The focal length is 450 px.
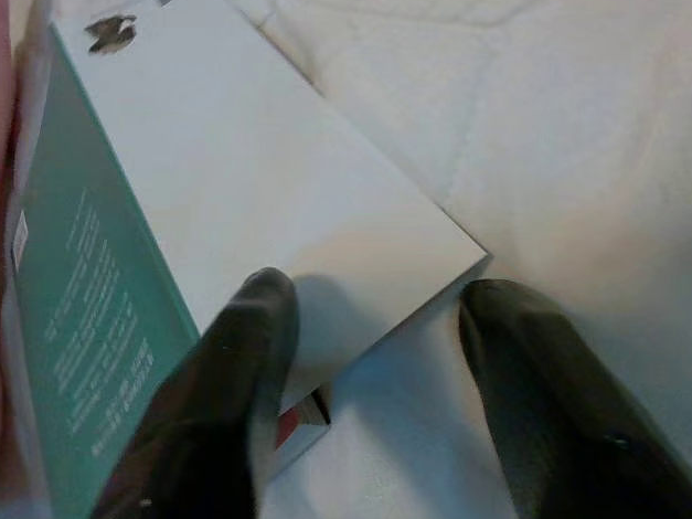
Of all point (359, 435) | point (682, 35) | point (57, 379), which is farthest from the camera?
point (57, 379)

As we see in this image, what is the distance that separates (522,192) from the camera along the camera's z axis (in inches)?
3.58

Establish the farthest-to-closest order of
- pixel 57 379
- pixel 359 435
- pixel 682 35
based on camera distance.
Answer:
pixel 57 379 > pixel 359 435 > pixel 682 35

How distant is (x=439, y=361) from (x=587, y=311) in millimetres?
31

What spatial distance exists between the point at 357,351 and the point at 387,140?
51mm

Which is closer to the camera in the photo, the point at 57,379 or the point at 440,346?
the point at 440,346

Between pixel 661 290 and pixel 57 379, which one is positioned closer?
pixel 661 290

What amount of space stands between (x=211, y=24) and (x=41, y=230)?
120 millimetres

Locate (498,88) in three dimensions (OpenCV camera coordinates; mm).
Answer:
(33, -37, 96)

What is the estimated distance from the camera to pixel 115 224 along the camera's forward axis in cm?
15.0

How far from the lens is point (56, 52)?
208 mm

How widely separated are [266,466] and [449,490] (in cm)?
4.4

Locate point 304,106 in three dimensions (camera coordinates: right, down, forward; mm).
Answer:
(-12, -45, 131)

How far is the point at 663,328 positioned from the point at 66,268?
0.627ft

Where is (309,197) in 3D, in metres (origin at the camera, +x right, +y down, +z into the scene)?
(-0.010, -0.016, 0.117)

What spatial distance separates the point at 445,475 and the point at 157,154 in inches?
5.01

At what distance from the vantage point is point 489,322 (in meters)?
0.089

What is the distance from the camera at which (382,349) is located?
10.7 cm

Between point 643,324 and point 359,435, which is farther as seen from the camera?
point 359,435

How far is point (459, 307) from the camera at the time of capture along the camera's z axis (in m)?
0.099

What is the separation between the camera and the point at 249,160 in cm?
13.1

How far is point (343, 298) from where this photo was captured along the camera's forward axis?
10.8 cm

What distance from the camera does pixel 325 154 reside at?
4.76 inches
